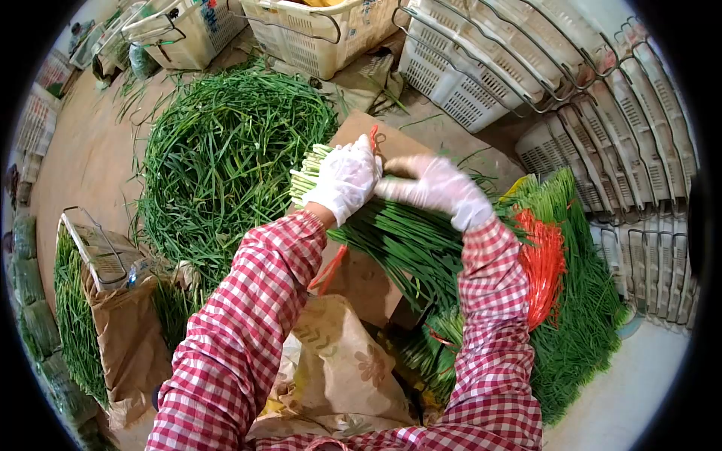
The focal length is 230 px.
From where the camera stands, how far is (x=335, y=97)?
2.284 feet

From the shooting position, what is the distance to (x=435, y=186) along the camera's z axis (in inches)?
10.08

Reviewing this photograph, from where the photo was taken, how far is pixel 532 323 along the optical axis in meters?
0.42

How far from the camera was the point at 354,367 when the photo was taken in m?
0.25

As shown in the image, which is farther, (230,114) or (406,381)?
(406,381)

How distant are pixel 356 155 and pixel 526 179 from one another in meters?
0.80

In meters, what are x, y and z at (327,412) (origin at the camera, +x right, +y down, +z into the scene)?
(-0.035, 0.237, 0.226)

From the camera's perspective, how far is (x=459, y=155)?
75.6cm

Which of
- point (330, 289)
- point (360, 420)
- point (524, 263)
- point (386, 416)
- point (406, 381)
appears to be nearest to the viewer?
point (360, 420)

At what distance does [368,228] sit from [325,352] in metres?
0.20

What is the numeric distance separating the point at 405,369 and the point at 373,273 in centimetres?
51.1

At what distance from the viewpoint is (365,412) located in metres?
0.24

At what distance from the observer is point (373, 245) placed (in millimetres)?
387

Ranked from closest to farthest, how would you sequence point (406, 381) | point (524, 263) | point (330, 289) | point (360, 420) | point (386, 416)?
point (360, 420) → point (386, 416) → point (330, 289) → point (524, 263) → point (406, 381)

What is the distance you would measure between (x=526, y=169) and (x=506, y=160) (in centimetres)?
14.4

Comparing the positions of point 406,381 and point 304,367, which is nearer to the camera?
point 304,367

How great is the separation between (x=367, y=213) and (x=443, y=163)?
0.14 meters

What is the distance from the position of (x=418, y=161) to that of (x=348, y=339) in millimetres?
251

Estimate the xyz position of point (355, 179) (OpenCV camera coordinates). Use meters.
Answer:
(0.001, -0.066, 0.310)

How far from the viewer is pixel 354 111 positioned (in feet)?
1.48

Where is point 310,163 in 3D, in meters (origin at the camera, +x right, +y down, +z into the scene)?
(-0.072, -0.105, 0.363)

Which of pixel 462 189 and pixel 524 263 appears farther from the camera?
pixel 524 263

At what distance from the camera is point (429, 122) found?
2.468ft
